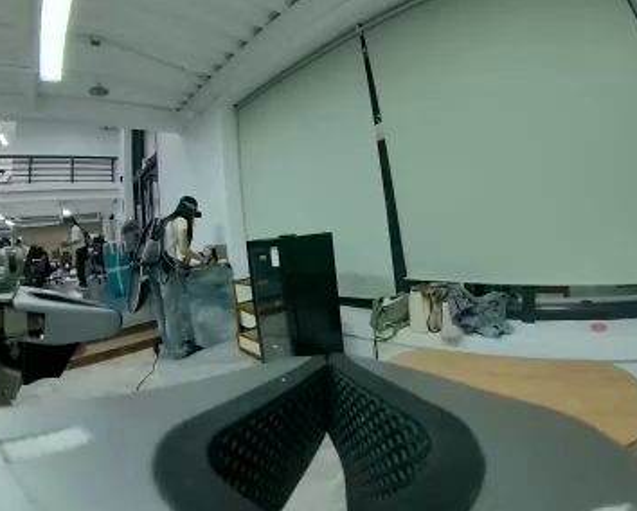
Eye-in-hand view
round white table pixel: Round white table not found
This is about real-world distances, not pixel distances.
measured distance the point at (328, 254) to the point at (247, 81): 1.92m
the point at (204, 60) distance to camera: 2.15m
